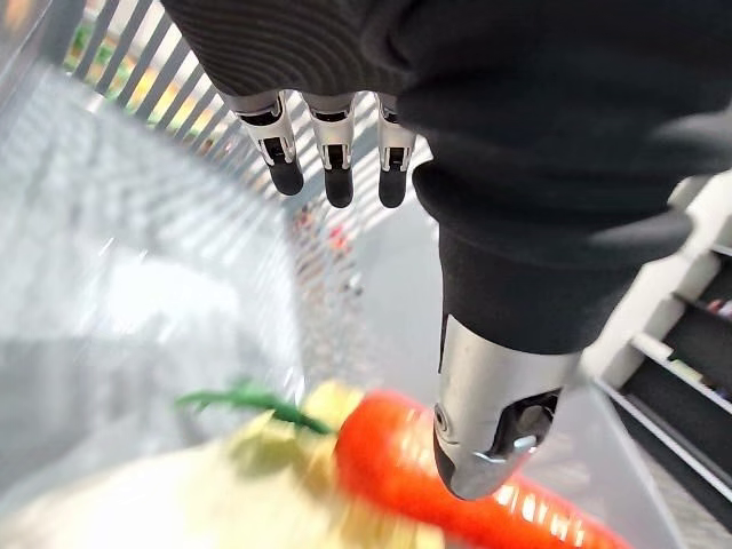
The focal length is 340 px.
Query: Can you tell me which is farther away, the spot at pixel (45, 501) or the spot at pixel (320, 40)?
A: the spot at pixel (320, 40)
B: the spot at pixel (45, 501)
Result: B
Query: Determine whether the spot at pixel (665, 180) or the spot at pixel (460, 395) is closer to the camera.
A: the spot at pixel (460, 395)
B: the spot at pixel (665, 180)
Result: B
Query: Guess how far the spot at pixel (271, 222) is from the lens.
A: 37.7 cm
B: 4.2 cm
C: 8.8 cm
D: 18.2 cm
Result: A
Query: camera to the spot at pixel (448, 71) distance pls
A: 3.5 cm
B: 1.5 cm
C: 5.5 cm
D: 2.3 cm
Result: C
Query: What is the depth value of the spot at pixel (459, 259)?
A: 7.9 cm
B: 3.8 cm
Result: A
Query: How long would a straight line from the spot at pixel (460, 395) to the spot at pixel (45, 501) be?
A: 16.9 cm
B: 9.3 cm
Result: A
